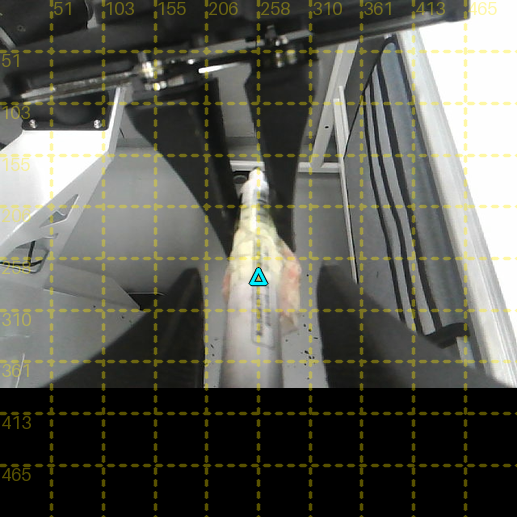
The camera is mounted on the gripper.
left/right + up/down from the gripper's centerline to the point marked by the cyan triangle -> 0.002 metres to the left, 0.011 metres up.
